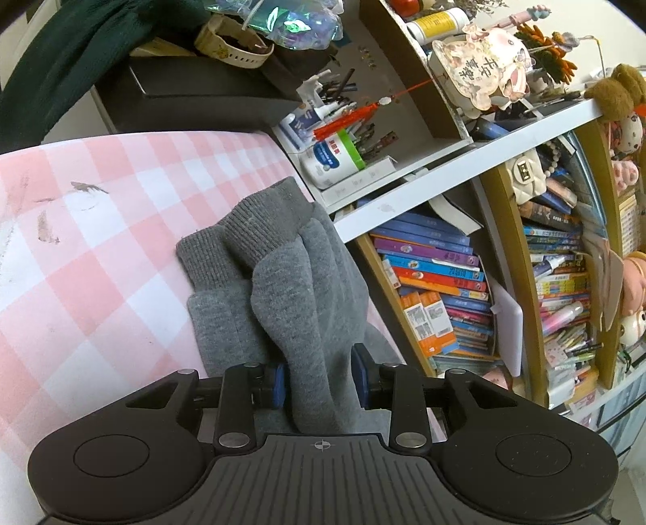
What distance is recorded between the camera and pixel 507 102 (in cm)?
38.7

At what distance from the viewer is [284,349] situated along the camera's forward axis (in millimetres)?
121

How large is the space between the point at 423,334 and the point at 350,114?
46.2 centimetres

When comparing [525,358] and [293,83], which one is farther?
[525,358]

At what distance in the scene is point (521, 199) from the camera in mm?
467

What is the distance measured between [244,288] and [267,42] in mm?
302

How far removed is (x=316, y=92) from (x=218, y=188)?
0.463 m

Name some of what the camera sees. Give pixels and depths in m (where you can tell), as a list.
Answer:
- dark green cloth (60,61)
- white wipes canister (331,162): 0.510 m
- pink checked table mat (80,263): 0.087 m
- black box (194,93): 0.196 m
- bookshelf (464,283): 0.624 m

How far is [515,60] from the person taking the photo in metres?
0.332

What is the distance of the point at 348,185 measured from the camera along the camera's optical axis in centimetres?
54.7

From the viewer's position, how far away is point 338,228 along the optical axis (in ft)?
1.652

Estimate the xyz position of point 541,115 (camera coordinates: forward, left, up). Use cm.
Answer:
(38.5, -40.2, 30.0)

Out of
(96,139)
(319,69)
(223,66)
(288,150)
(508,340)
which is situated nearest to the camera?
(96,139)

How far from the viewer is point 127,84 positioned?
0.148 m

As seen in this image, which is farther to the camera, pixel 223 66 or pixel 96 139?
pixel 223 66

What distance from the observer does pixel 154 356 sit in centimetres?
10.5

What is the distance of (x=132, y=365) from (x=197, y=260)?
6.3cm

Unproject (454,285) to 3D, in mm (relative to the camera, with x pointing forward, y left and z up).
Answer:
(625, -290, -17)
